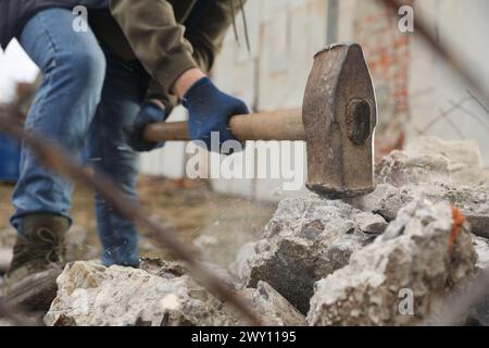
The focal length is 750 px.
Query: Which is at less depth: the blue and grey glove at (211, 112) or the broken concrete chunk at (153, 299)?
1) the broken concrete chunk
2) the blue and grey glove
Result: 1
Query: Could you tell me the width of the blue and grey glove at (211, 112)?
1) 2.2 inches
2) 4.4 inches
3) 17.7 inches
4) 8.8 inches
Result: 2
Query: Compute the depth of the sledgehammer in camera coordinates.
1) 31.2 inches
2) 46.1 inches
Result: 2
